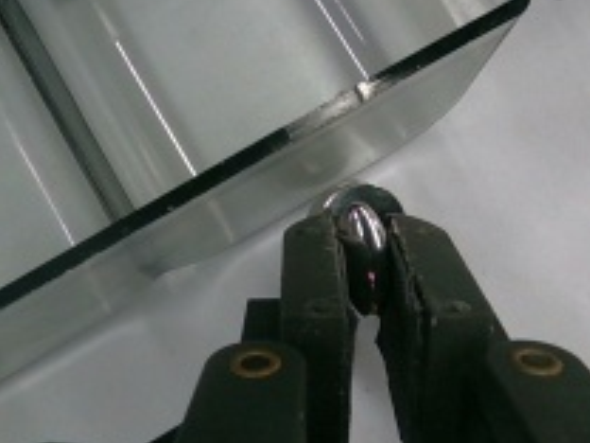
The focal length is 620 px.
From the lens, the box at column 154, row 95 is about 12.0 cm away.
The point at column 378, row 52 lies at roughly 12.1 cm from the camera.
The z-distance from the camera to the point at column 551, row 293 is 11.4 cm.
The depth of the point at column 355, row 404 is 10.8 cm.
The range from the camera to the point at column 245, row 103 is 12.0 cm.
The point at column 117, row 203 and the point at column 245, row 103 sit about 3.0 cm from each other.
